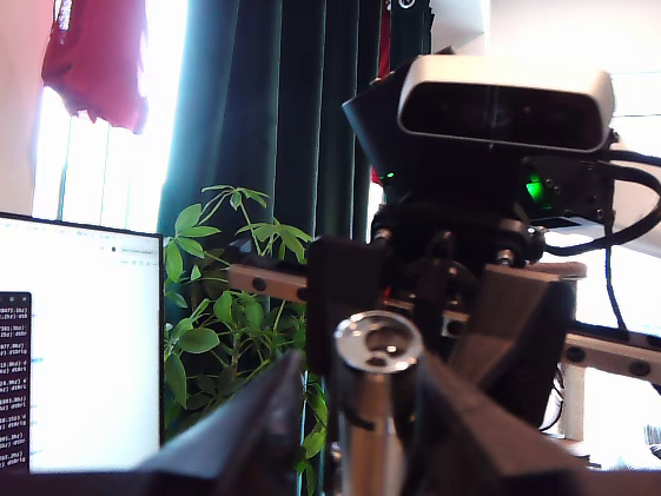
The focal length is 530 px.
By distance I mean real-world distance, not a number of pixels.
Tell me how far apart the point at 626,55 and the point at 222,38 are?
2.463m

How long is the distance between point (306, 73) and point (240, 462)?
5.826ft

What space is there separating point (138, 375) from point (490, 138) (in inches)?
19.52

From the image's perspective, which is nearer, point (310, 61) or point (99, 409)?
point (99, 409)

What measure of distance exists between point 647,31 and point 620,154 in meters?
3.239

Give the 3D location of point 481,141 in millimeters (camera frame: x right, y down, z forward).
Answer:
(62, -44, 217)

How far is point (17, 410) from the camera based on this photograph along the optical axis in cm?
46.3

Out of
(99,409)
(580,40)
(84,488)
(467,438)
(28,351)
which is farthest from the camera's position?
(580,40)

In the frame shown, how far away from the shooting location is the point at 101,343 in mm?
545

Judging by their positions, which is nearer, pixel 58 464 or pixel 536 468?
pixel 536 468

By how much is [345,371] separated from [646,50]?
11.247ft

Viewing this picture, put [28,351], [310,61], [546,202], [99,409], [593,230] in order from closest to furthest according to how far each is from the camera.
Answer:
[546,202]
[593,230]
[28,351]
[99,409]
[310,61]

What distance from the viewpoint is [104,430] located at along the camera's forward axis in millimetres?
539

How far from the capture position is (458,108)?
0.203 metres

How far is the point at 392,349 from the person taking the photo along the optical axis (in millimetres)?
104

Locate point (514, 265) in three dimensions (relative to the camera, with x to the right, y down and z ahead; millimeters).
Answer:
(70, 7, 202)

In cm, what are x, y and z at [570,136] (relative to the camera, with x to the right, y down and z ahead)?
(8.9, -4.1, 19.6)

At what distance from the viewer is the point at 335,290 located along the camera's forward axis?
18.5 cm

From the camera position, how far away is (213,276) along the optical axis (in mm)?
903

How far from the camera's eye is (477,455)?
0.083 meters

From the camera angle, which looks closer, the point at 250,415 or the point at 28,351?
the point at 250,415

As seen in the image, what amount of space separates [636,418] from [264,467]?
266.7 centimetres

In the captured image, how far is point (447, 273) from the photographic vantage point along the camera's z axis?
194 mm
